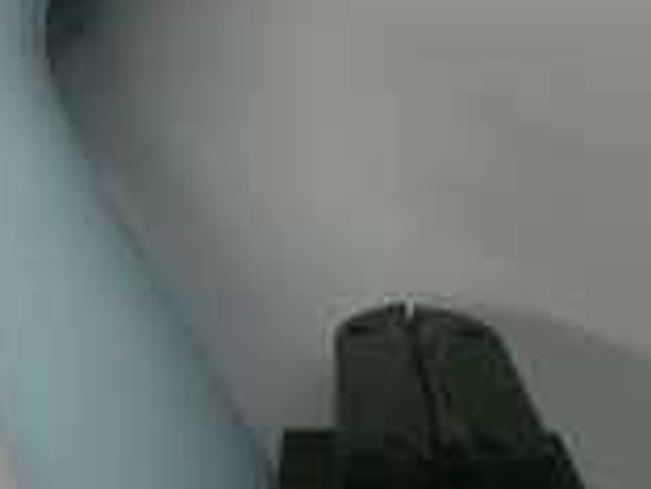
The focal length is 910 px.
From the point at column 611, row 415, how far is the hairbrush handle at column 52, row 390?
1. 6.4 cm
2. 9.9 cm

1

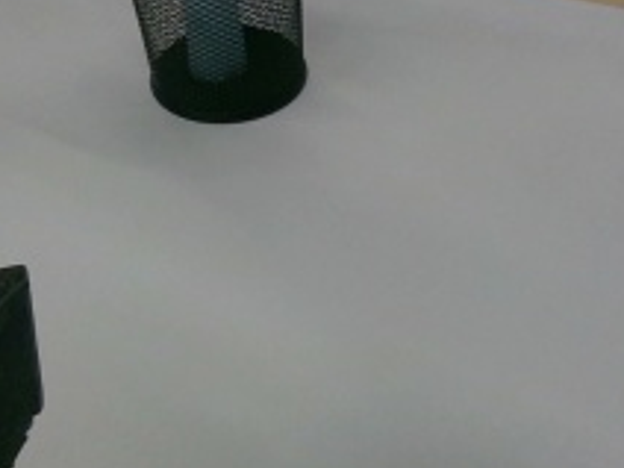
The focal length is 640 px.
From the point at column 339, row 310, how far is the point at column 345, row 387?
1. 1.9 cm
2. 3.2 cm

2

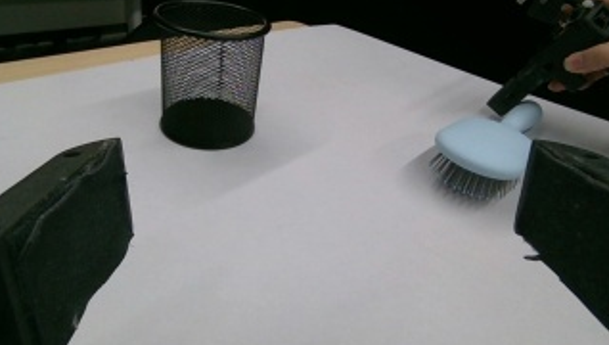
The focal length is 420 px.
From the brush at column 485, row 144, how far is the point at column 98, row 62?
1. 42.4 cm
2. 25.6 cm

1

